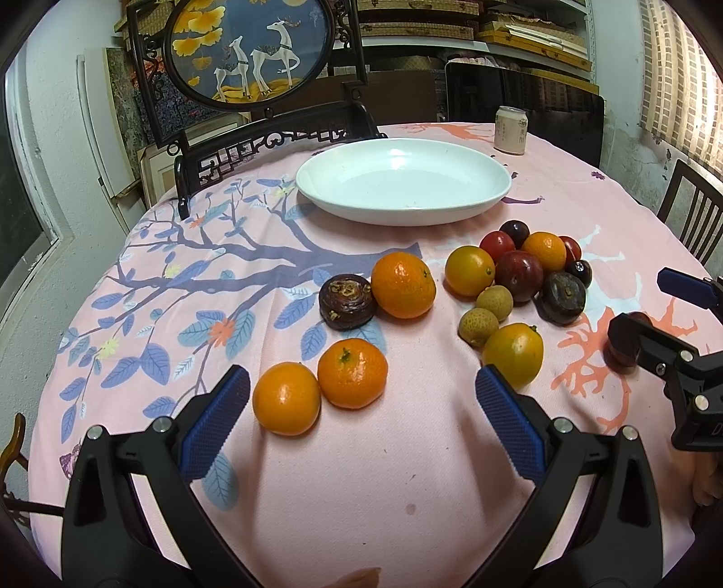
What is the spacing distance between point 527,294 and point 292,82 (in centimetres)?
48.8

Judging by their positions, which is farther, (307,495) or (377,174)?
(377,174)

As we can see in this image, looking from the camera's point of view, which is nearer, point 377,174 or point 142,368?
point 142,368

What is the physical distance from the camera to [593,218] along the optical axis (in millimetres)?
255

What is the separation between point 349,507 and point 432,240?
21.6cm

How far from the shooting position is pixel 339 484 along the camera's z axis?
0.369ft

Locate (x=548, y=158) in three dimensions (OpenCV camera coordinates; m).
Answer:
(0.370, -0.254, 0.413)

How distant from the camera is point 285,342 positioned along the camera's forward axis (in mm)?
180

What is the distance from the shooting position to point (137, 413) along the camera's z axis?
0.456ft

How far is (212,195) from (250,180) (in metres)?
0.072

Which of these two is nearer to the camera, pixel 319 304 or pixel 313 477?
pixel 313 477

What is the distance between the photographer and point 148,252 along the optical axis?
306 millimetres

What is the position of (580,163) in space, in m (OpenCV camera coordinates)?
(0.442, -0.247, 0.387)

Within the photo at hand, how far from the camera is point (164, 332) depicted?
195mm

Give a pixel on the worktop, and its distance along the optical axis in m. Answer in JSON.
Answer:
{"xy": [407, 475], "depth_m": 0.113}

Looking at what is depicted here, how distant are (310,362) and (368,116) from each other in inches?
18.62

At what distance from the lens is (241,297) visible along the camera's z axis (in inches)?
8.45

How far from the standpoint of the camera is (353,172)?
0.365 meters
